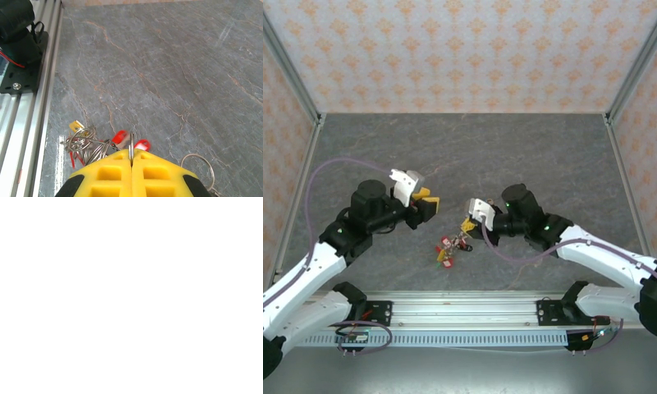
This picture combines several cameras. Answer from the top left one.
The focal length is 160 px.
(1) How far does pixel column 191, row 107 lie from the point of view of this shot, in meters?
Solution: 0.311
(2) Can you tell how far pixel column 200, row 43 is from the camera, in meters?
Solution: 0.429
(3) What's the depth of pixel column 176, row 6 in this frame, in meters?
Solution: 0.545
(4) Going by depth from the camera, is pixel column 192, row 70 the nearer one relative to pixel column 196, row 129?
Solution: No.
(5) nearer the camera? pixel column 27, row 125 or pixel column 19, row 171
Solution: pixel column 19, row 171
